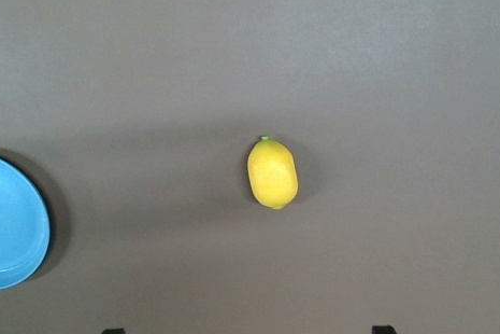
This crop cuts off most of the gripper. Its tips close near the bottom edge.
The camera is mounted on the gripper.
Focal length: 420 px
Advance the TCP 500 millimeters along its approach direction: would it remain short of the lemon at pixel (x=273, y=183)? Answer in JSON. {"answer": false}
